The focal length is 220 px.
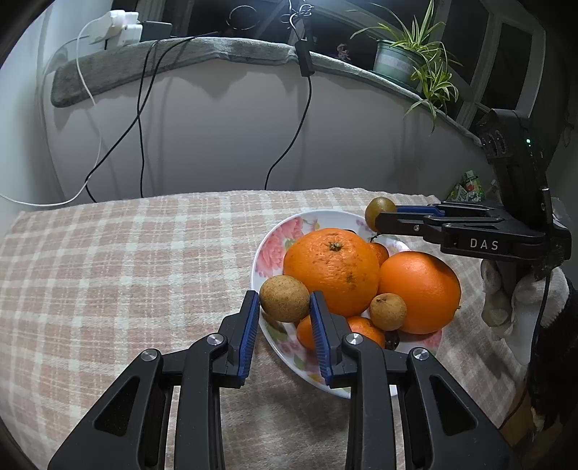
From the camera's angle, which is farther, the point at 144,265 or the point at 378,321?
the point at 144,265

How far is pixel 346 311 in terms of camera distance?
13.8cm

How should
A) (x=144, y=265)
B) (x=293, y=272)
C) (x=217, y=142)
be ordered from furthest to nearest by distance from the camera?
(x=217, y=142)
(x=144, y=265)
(x=293, y=272)

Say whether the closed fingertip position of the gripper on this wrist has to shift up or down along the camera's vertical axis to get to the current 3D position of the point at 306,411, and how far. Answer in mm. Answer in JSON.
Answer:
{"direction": "down", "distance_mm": 82}

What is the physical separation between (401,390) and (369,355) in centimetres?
2.2

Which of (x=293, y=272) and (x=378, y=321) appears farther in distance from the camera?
(x=293, y=272)

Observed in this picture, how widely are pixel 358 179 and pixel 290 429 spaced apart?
526mm

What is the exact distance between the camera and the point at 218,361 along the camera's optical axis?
0.070m

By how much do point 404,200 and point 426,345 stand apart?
0.290 meters

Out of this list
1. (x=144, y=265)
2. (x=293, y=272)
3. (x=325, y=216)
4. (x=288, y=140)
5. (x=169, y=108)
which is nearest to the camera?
(x=293, y=272)

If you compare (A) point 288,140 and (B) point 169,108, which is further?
(A) point 288,140

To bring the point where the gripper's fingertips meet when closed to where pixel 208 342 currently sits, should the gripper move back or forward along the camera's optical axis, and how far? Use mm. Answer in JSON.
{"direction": "back", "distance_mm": 56}

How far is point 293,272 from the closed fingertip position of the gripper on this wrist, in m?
0.023

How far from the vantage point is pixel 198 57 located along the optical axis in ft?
0.741

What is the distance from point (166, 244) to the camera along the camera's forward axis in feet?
0.626

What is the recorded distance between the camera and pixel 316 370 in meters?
0.118

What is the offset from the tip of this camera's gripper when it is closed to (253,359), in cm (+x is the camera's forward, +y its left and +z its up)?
(1.2, 2.2, -5.0)

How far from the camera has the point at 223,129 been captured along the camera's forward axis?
0.345 m

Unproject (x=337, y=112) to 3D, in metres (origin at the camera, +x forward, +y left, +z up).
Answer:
(0.373, -0.102, 0.249)

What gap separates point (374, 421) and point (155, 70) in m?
0.391

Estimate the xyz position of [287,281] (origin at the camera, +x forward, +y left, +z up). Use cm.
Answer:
(12.1, -0.1, -2.3)

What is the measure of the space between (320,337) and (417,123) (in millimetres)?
564

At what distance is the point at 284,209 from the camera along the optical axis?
265mm

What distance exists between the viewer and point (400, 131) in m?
0.435

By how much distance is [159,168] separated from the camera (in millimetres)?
356

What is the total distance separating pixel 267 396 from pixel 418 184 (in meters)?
0.701

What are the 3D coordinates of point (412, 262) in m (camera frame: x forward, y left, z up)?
(0.147, -0.095, -0.017)
